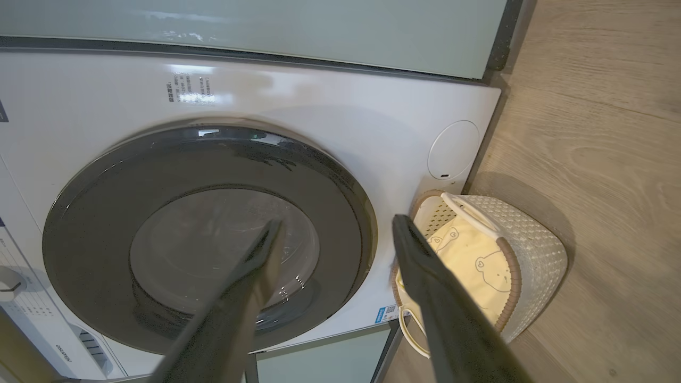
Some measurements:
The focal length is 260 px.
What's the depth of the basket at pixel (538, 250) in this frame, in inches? 13.0 inches
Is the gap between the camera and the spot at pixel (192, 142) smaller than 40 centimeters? Yes
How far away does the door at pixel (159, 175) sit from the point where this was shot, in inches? 11.7 inches
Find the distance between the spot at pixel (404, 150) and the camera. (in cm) 42.1 centimeters
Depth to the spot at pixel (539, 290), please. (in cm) 33.0 centimeters
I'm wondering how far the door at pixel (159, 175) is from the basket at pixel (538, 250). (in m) 0.486 meters
